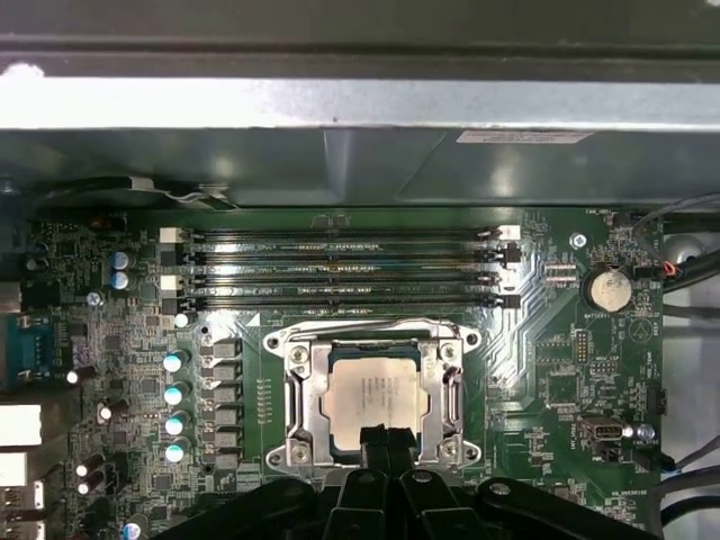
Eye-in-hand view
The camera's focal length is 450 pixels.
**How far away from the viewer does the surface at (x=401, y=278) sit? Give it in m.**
0.214

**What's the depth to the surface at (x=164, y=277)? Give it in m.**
0.192

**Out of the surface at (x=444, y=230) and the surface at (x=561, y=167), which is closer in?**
surface at (x=561, y=167)

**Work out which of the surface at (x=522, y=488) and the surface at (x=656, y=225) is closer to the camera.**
surface at (x=522, y=488)

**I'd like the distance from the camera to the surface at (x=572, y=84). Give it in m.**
0.062

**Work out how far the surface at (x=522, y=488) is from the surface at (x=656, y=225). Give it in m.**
0.172

